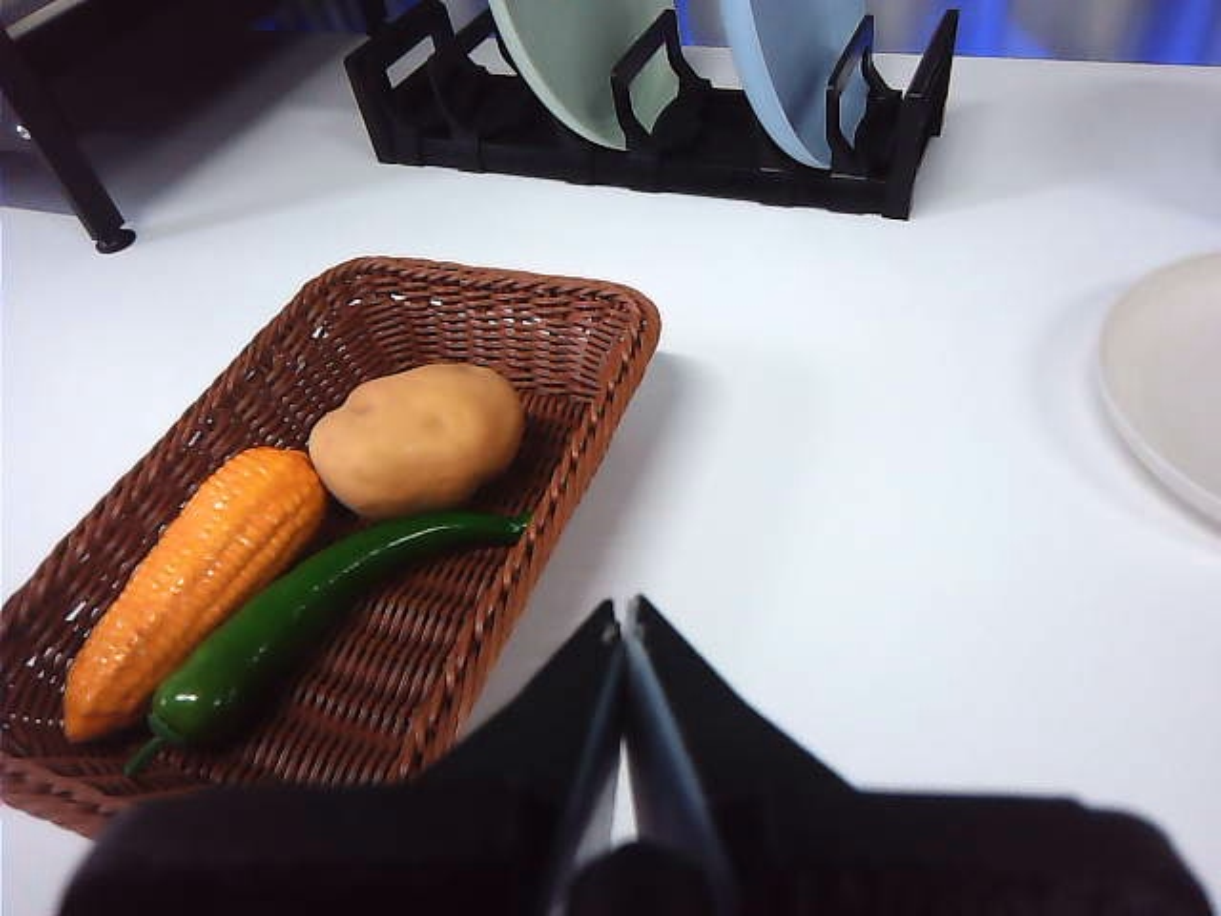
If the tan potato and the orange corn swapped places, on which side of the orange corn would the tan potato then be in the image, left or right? Left
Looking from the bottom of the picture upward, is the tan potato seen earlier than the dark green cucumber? No
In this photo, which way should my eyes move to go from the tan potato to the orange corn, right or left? Left
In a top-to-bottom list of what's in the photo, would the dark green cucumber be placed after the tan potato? Yes
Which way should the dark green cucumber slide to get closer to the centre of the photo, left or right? Right
